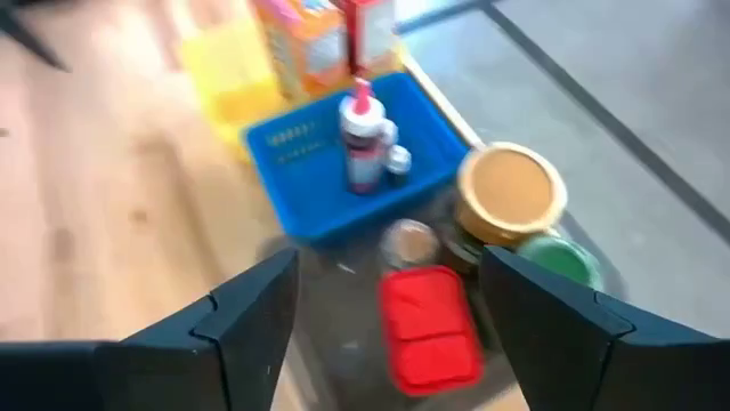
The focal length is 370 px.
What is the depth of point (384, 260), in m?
0.268
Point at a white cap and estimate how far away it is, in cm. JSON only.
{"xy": [399, 154], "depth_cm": 30.8}
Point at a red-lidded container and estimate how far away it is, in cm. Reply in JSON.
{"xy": [435, 352], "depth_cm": 19.8}
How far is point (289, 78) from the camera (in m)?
0.334
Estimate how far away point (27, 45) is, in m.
0.237
